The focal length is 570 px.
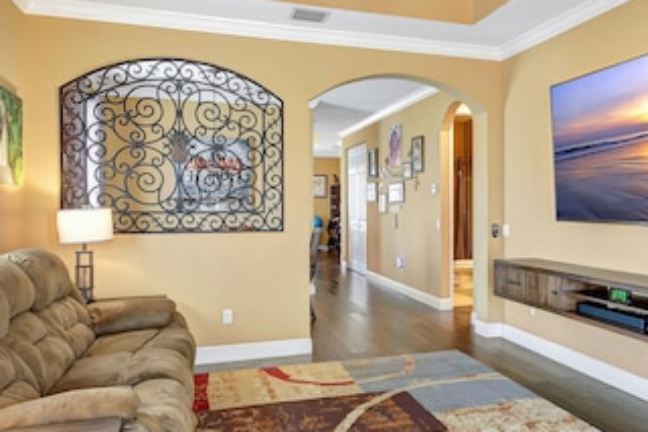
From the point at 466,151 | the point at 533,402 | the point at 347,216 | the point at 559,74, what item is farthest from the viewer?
the point at 347,216

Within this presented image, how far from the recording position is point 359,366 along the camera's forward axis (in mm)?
4497

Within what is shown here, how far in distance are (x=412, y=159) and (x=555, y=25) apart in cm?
334

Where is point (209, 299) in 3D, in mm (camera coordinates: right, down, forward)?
(-889, 671, 4860)

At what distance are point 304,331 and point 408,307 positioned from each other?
2229 millimetres

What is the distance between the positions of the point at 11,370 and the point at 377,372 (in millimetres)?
2509

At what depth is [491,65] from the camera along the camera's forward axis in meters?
5.27

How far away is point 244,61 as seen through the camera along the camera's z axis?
4798mm

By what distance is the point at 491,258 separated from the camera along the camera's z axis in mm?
5325

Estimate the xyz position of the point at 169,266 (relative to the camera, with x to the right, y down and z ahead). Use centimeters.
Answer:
(-120, 40, 481)

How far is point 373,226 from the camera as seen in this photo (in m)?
9.57

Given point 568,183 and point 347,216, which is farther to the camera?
point 347,216

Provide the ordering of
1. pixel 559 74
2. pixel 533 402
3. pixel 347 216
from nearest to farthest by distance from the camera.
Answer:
pixel 533 402
pixel 559 74
pixel 347 216

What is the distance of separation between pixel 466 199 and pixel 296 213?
561cm

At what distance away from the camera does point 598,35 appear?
12.8 feet

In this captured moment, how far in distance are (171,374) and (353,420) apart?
112 centimetres

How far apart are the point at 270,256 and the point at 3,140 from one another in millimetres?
2060

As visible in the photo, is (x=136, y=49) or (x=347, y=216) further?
(x=347, y=216)

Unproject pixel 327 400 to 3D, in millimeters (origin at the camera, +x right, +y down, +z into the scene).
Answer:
(50, 1189, 3767)

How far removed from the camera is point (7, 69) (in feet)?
13.5

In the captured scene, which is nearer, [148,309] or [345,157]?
[148,309]

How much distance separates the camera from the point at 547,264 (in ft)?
14.0

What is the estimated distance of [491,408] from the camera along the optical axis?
346cm
